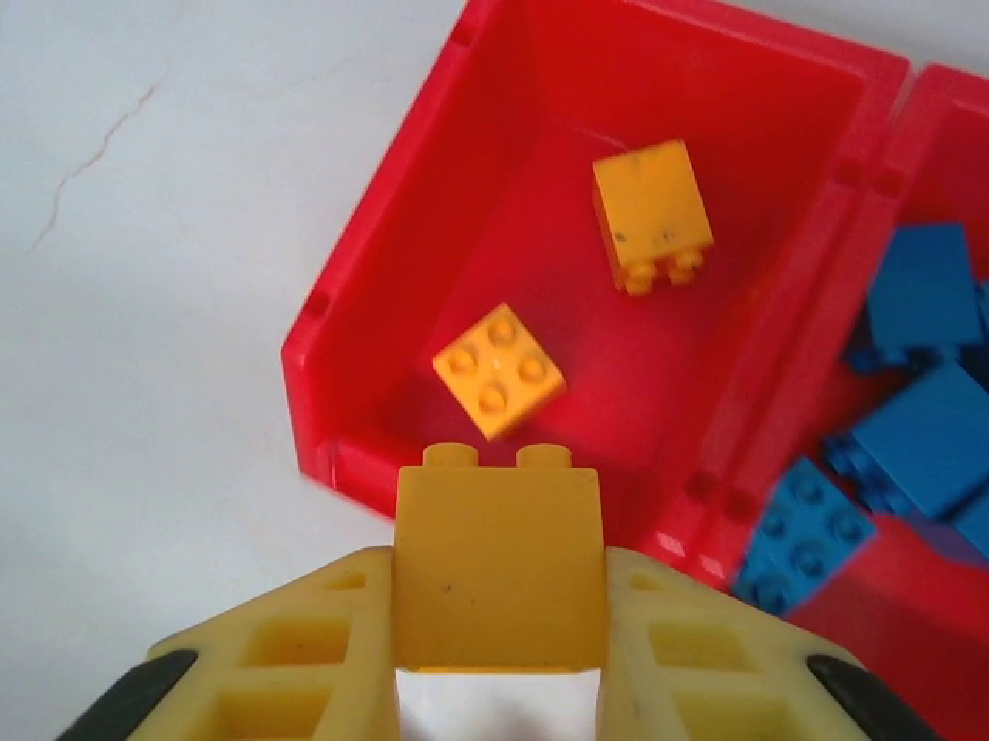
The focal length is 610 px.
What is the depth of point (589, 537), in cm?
8.4
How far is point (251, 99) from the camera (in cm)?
27.7
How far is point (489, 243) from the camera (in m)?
0.245
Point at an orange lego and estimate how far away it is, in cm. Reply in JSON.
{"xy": [496, 369], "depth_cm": 19.8}
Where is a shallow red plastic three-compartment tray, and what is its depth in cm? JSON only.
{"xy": [716, 378], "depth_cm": 16.5}
